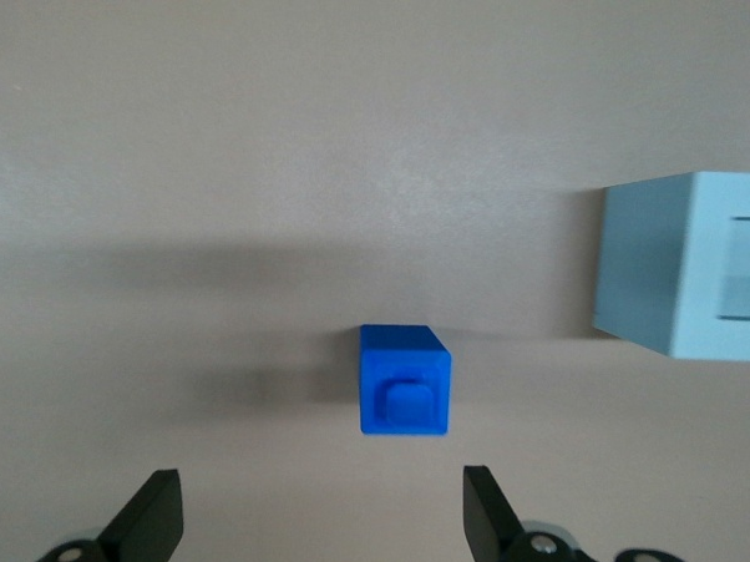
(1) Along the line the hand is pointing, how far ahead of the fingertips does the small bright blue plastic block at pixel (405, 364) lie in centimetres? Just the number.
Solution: 9.2
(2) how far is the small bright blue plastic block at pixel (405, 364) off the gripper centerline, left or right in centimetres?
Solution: 3.4 to the right
